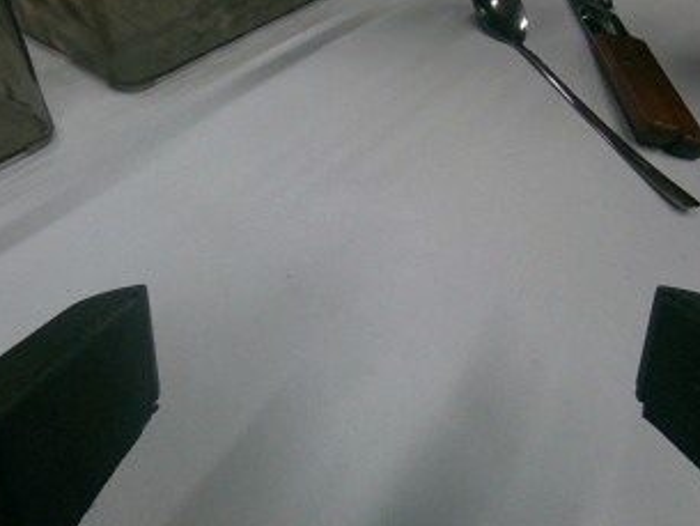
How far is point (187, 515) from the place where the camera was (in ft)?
0.36

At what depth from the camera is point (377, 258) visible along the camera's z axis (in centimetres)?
16.5

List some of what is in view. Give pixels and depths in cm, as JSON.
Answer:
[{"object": "metal spoon", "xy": [579, 97], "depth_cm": 25.1}, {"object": "wooden-handled fork", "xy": [636, 90], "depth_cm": 23.9}]

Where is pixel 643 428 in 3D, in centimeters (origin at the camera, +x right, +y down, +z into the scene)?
(8.4, 4.7, 14.0)

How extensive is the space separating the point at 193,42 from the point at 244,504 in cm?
18.2

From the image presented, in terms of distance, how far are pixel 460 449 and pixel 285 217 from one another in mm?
92

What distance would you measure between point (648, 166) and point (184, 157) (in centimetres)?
19.4

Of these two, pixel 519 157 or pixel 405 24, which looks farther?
pixel 405 24

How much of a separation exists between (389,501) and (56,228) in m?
0.13

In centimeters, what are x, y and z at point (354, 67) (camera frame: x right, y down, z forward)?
(0.2, -9.2, 23.7)

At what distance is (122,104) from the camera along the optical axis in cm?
19.5

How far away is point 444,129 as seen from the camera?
0.22 meters

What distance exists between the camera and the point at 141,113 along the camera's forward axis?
7.61 inches

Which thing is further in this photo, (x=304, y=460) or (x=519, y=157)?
(x=519, y=157)

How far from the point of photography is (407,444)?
0.420 ft

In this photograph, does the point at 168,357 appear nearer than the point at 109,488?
No

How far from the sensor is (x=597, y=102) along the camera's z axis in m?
0.25

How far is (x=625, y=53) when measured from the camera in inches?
10.45
